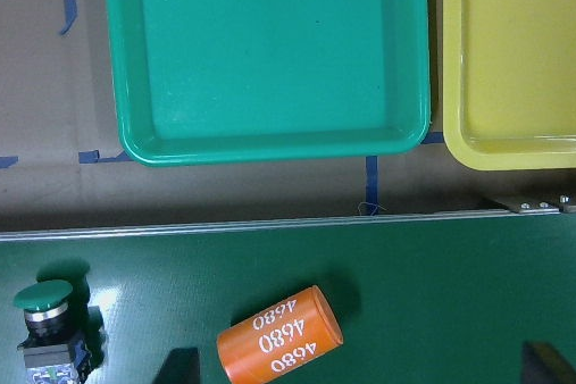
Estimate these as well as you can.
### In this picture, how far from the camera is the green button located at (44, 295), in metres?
0.378

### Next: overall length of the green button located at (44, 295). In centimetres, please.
4.1

